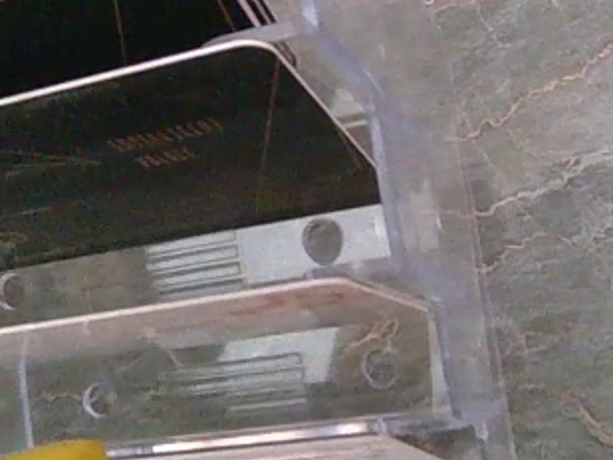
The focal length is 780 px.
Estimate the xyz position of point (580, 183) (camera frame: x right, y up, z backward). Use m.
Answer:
(0.057, 0.010, -0.158)

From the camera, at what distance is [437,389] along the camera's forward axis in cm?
16.4

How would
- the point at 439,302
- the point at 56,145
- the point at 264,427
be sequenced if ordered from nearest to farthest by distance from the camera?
the point at 56,145 < the point at 439,302 < the point at 264,427

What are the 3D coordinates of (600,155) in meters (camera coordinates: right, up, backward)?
(0.061, 0.015, -0.156)

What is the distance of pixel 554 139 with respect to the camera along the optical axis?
159 millimetres

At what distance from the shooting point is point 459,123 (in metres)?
0.166

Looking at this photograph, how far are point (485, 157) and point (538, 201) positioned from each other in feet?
0.048

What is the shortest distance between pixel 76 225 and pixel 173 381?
61mm

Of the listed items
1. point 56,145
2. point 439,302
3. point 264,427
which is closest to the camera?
point 56,145

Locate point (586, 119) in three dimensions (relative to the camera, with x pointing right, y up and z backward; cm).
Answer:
(5.8, 2.3, -15.7)

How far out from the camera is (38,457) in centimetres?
8.9

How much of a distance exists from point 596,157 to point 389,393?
0.066 m

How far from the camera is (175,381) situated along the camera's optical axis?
0.183 meters

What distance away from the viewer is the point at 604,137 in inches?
6.15

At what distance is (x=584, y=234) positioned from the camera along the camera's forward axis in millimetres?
158

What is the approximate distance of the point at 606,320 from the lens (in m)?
0.157

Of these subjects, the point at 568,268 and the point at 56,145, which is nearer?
the point at 56,145

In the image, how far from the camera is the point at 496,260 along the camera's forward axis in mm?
164

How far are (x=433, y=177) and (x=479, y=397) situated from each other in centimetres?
4.7

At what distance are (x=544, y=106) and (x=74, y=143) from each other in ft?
0.326

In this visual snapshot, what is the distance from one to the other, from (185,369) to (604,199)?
100 mm

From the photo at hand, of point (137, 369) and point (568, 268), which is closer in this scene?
point (568, 268)

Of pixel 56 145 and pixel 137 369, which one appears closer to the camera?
pixel 56 145
